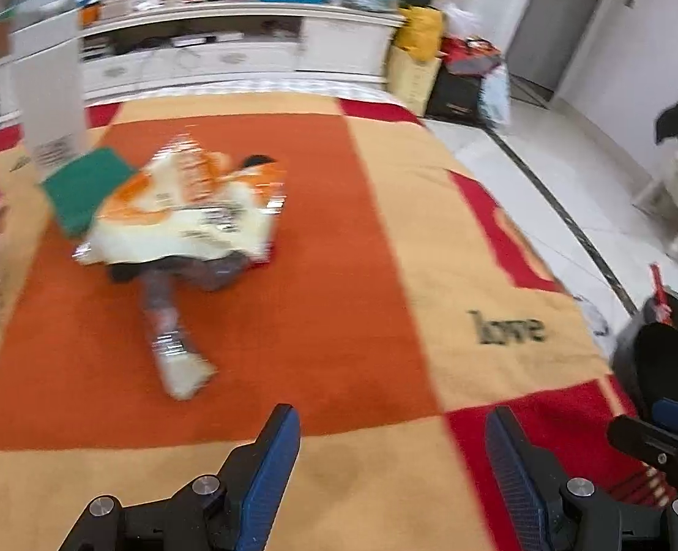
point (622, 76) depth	6.7 ft.
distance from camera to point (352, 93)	1.5 ft.
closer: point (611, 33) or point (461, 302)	Point (461, 302).
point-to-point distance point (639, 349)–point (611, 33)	11.0 ft.
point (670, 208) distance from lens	5.4 ft.
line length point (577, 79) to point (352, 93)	10.7 ft.
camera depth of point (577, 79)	8.2 ft.
